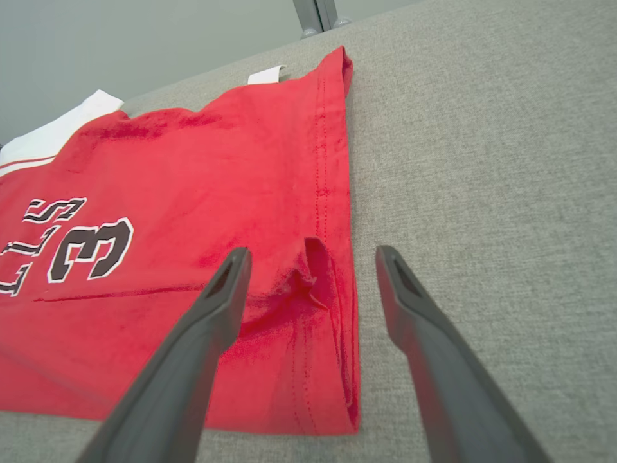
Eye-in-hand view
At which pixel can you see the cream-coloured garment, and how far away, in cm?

No cream-coloured garment in view, so I can't say.

